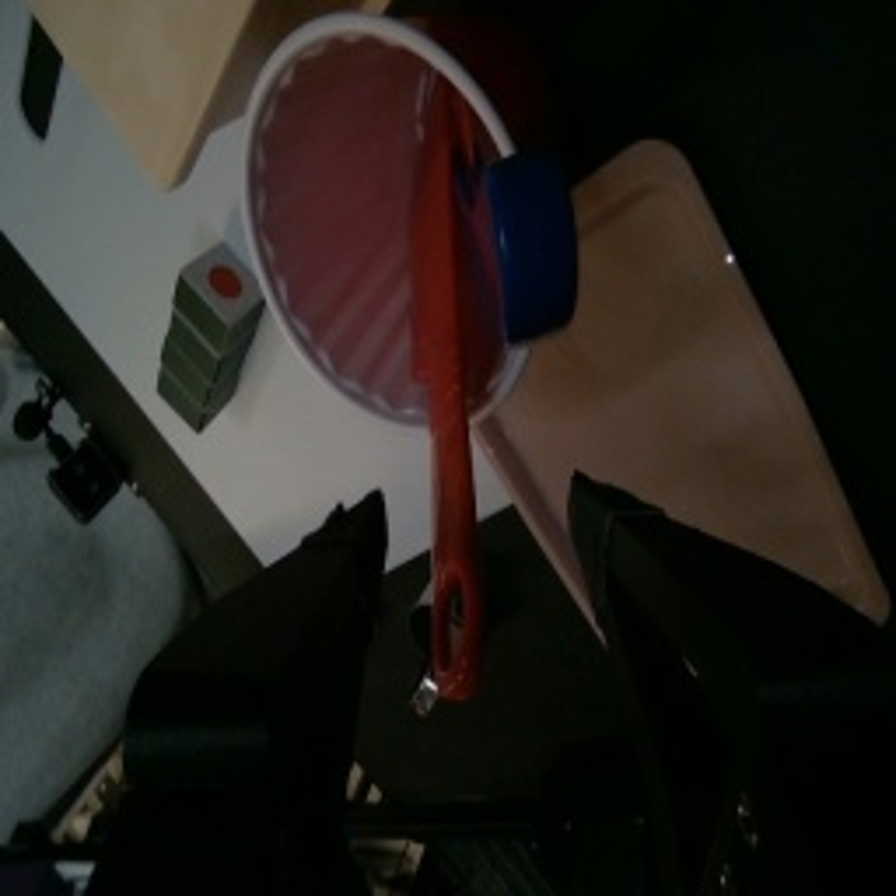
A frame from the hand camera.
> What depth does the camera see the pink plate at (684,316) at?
251mm from the camera.
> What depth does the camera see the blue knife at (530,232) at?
95mm from the camera.
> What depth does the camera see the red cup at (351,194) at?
218mm from the camera.
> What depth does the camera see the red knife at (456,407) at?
157mm from the camera.
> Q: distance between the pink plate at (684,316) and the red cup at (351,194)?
The distance is about 154mm.
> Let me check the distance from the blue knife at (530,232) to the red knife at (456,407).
Just about 66mm.
